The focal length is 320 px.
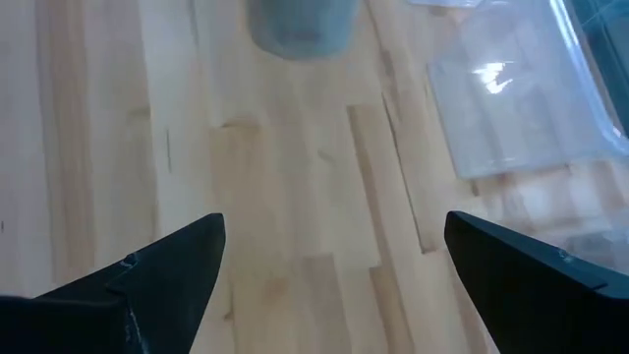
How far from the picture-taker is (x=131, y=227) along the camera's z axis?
0.786 ft

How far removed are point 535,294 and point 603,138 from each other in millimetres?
185

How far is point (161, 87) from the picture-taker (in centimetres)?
27.2

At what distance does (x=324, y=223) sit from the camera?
28.3 centimetres

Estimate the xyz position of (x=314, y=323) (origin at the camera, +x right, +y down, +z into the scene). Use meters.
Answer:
(0.004, 0.119, 0.260)

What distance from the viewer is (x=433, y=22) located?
383 mm

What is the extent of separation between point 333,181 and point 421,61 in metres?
0.183

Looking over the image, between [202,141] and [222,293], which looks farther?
[202,141]

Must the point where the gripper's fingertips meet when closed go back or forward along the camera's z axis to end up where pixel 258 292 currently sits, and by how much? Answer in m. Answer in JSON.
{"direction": "forward", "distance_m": 0.145}

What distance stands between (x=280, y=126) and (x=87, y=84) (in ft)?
0.521

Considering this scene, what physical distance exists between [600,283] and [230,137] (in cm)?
25.6

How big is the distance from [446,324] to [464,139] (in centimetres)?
19.2

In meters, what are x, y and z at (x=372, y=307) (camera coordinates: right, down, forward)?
(0.054, 0.113, 0.277)

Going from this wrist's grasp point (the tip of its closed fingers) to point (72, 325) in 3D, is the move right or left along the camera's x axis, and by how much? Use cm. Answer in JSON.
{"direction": "left", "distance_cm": 4.6}

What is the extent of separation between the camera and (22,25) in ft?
0.829

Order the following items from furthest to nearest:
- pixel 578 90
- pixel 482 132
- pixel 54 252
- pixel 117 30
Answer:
pixel 482 132 → pixel 117 30 → pixel 54 252 → pixel 578 90

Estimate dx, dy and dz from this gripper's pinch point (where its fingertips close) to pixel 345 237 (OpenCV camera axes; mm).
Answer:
(21, 35, 176)

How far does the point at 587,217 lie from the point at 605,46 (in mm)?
259

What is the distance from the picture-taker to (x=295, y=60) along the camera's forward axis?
0.315 metres

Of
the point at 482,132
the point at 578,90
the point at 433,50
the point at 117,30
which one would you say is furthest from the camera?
the point at 433,50

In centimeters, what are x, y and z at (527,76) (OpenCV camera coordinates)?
(16.7, -7.7, 24.4)

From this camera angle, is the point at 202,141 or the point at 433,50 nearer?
the point at 202,141

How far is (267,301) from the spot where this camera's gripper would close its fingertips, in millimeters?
171

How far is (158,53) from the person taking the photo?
278 mm

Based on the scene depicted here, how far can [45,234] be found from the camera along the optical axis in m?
0.223

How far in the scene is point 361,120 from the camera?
1.049ft

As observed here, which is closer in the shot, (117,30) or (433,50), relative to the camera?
(117,30)
